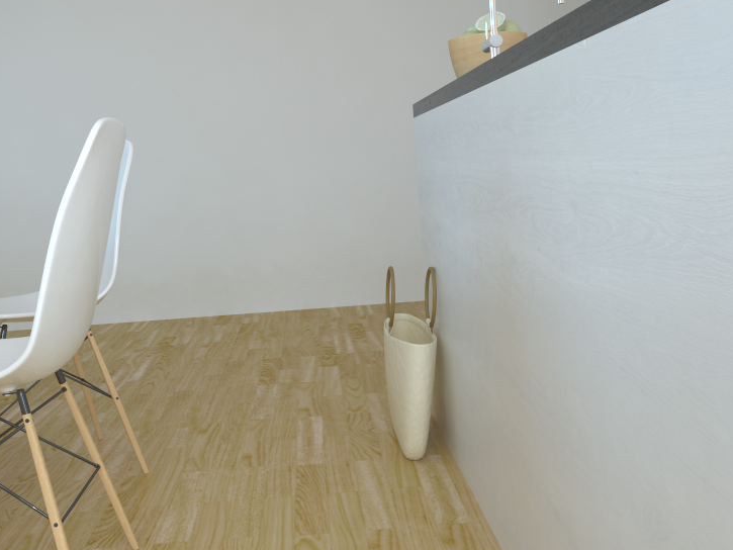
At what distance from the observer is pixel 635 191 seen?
3.05 ft

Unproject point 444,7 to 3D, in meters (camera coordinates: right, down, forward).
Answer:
(0.42, -1.46, 4.84)

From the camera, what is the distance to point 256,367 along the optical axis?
3599 millimetres

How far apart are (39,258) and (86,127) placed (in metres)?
0.76

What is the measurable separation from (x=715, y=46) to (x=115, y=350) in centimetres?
374

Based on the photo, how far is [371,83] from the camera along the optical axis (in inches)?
191

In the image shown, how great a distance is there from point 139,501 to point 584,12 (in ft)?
5.42

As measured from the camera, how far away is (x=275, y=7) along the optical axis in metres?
4.78

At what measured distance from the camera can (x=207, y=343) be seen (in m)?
4.17

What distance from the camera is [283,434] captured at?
8.79 feet

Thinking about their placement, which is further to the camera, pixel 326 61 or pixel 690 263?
pixel 326 61

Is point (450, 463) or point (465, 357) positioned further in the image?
point (450, 463)

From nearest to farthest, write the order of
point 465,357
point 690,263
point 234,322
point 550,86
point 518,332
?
1. point 690,263
2. point 550,86
3. point 518,332
4. point 465,357
5. point 234,322

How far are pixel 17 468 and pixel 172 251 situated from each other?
2491 millimetres

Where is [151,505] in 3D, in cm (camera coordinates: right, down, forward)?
(-52, 56, 217)

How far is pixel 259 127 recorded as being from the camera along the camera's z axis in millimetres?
4843

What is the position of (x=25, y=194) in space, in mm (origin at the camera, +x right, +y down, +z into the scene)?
(-1870, -439, 4802)

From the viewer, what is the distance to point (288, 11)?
188 inches

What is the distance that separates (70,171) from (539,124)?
158 inches

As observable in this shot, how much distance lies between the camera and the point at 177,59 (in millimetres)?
4771

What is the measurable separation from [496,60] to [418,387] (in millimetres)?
1016

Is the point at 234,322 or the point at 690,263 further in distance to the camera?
the point at 234,322

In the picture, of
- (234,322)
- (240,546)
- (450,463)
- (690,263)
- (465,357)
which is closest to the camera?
(690,263)
